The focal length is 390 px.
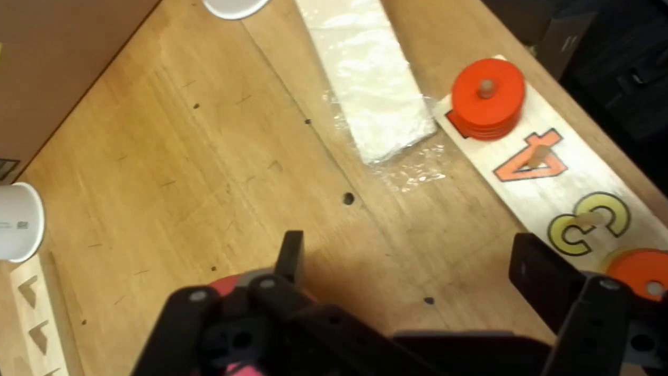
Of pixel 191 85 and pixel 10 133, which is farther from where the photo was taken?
pixel 10 133

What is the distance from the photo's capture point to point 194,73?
1.145 feet

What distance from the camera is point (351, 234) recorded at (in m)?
0.282

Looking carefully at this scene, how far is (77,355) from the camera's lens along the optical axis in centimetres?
38.6

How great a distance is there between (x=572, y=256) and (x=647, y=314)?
11.6 centimetres

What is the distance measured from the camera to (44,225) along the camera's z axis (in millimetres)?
422

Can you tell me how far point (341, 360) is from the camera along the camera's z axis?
0.261 feet

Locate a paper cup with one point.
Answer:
(16, 219)

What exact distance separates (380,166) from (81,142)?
324 millimetres

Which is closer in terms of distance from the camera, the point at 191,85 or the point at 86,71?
the point at 191,85

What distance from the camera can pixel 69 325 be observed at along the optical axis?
0.393 m

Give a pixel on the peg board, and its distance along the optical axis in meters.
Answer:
(551, 191), 0.223 meters

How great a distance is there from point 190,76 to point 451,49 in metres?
0.226

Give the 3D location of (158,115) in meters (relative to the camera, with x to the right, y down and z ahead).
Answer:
(-0.163, -0.068, 0.364)

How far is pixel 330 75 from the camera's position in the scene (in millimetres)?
273

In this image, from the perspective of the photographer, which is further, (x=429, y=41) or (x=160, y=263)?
(x=160, y=263)

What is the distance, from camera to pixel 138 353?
0.356 metres

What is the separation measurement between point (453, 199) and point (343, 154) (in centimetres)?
8.5

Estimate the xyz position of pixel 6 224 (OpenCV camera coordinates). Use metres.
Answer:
(-0.340, 0.038, 0.405)
